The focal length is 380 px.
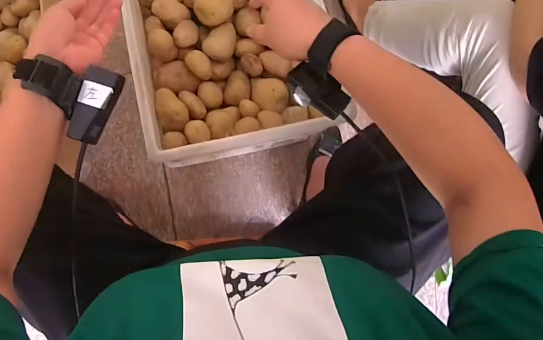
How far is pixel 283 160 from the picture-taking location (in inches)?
31.96

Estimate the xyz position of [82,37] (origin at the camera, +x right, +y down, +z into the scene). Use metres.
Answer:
(-0.199, -0.143, 0.349)

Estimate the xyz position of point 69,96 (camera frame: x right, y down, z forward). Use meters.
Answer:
(-0.177, -0.064, 0.295)

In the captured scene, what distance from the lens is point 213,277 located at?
1.022 feet

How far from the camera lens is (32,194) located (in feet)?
0.95

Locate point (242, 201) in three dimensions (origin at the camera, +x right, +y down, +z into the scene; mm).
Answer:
(-59, 66, 786)

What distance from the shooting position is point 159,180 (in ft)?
2.48

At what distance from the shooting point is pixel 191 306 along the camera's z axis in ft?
0.91

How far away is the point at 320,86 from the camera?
1.236 feet

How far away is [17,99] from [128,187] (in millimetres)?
492

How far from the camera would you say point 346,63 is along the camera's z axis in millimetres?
349

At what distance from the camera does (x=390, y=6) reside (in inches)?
24.24

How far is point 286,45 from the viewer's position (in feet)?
1.25
